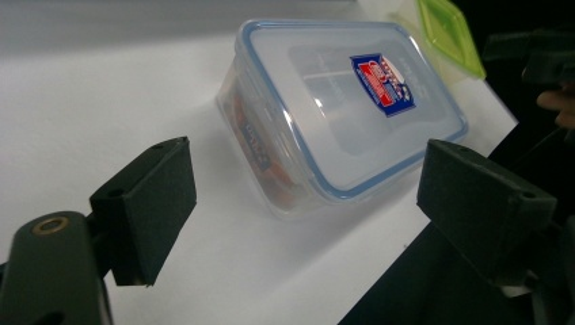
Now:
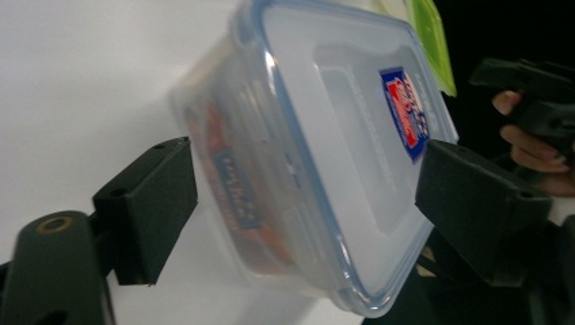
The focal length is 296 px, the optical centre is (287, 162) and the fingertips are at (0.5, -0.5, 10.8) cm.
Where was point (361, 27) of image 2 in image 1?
[335, 34]
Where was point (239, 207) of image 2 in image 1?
[258, 156]
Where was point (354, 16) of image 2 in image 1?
[330, 26]
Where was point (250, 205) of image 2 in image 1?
[263, 151]
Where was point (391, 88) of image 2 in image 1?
[363, 67]
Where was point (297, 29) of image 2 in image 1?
[276, 40]
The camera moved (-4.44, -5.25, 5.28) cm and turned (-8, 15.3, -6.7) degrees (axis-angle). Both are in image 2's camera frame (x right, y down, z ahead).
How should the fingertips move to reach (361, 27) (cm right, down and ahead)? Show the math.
Same point in image 1: (335, 34)
Lens distortion: small
With the camera's turn undone = (335, 34) rotated by (8, -15.3, 6.7) degrees = (274, -14)
Parallax in x = 274 - 361 = -87 px
Pixels from centre = 274 - 287 = -13 px
Depth = (focal length * move right - pixels from centre * move ahead) / parallax = (296 * (-4.44) - (-13) * 5.28) / (-87) = (-1314.24 - (-68.64)) / (-87) = -1245.6 / (-87) = 14.3 cm
Right of the camera = (x - centre x) * depth / focal length = (361 - 287) * 14.3 / 296 = 3.6 cm
Down from the camera = (y - centre y) * depth / focal length = (27 - 162) * 14.3 / 296 = -6.5 cm
Offset = (right, down, depth) - fingertips = (3.6, -6.5, 14.3) - (0.5, -0.5, 10.8) = (3.1, -6.0, 3.5) cm
Between the fingers? no
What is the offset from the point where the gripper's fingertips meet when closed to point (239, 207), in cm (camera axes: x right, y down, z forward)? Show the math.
Same point in image 1: (258, 156)
Lens distortion: small
With the camera's turn undone = (258, 156) rotated by (8, -15.3, 6.7) degrees = (177, 104)
Parallax in y = 104 - 207 = -103 px
Pixels from centre = 104 - 162 = -58 px
Depth = (focal length * move down - pixels from centre * move ahead) / parallax = (296 * (-5.25) - (-58) * 5.28) / (-103) = (-1554 - (-306.24)) / (-103) = -1247.76 / (-103) = 12.1 cm
Right of the camera = (x - centre x) * depth / focal length = (239 - 287) * 12.1 / 296 = -2.0 cm
Down from the camera = (y - centre y) * depth / focal length = (207 - 162) * 12.1 / 296 = 1.8 cm
Offset = (right, down, depth) - fingertips = (-2.0, 1.8, 12.1) - (0.5, -0.5, 10.8) = (-2.5, 2.3, 1.3) cm
Between the fingers? no
